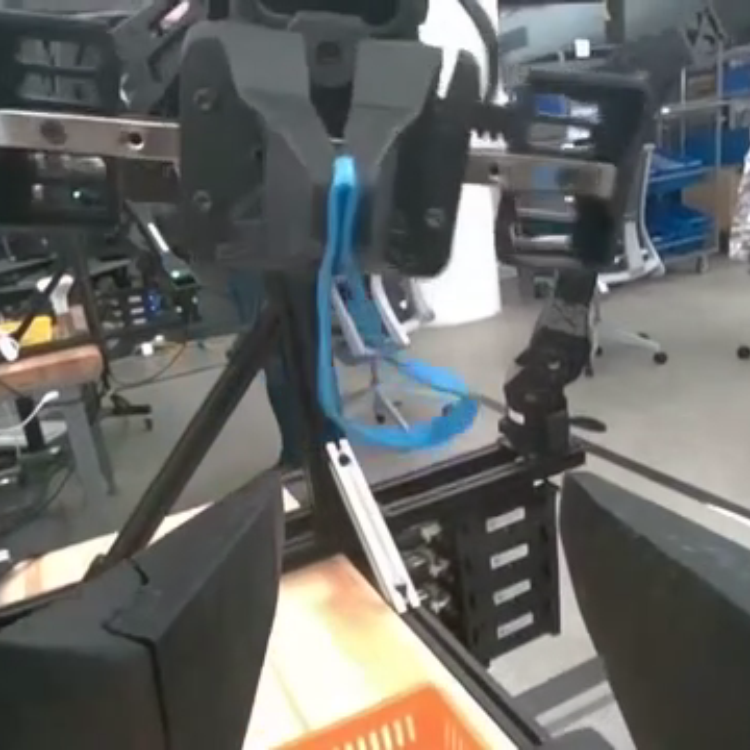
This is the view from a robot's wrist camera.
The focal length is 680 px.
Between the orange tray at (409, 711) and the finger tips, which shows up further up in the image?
The finger tips
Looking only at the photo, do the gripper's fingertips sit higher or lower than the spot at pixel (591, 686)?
Higher
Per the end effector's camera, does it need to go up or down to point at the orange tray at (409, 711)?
Down
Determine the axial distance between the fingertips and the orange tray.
18.1 cm
